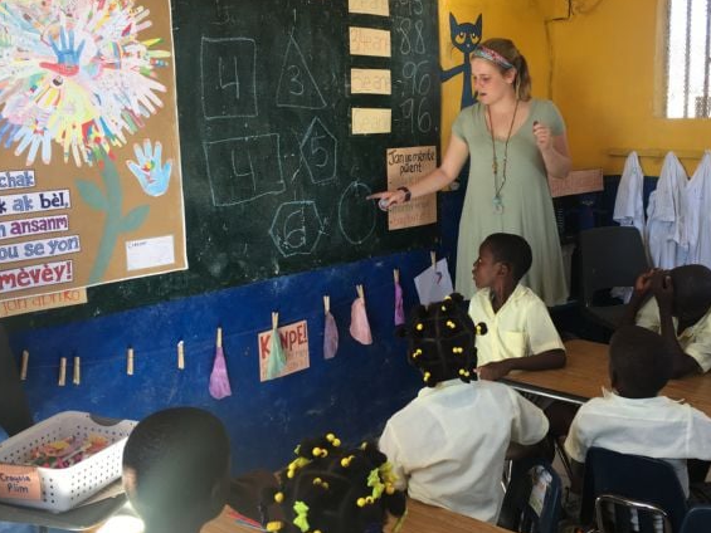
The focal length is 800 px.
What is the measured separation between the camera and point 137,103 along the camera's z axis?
2746 millimetres

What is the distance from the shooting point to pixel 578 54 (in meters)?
4.61

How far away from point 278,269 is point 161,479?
6.56ft

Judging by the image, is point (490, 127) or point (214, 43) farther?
point (490, 127)

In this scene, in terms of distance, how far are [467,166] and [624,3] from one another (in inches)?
55.2

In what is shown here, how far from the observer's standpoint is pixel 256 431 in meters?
3.32

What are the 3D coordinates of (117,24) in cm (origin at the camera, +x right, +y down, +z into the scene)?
(-78, -80, 266)

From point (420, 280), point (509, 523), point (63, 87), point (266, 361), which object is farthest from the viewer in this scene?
point (420, 280)

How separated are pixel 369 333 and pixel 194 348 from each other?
88 cm

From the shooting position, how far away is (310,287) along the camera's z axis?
343cm

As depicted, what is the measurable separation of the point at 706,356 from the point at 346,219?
1.60 metres

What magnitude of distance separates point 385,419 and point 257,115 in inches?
63.6

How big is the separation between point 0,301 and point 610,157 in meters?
3.37

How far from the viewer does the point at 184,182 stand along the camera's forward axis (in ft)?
9.58

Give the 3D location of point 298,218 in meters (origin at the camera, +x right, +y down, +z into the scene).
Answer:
(-0.23, -0.20, 3.33)

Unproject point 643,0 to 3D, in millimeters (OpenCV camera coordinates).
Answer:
(1606, -1485, 4285)

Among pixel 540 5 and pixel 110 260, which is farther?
pixel 540 5

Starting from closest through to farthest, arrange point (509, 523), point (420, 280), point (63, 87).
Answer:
point (509, 523) < point (63, 87) < point (420, 280)

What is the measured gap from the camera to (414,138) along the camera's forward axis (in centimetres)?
381

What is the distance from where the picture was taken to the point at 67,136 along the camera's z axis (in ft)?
8.48

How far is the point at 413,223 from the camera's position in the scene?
3.86m

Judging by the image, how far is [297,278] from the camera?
11.1ft
